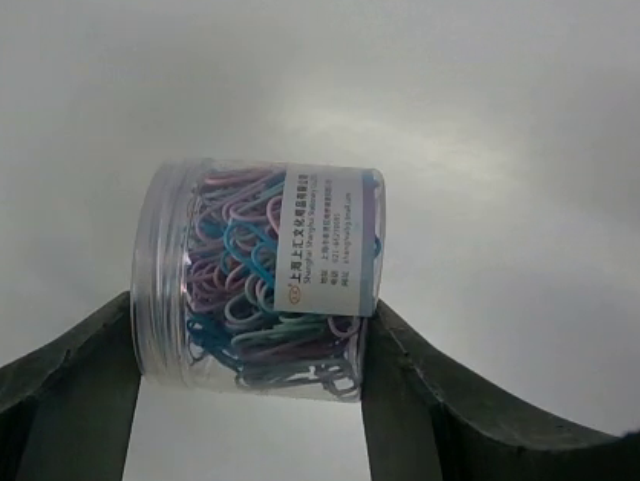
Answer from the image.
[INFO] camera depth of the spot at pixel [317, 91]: 38 cm
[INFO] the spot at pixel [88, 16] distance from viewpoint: 47 cm
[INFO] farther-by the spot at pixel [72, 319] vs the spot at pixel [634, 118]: 17 cm
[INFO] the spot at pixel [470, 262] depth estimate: 34 cm
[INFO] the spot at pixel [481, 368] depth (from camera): 33 cm
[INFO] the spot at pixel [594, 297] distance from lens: 31 cm
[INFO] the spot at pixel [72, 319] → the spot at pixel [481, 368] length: 32 cm
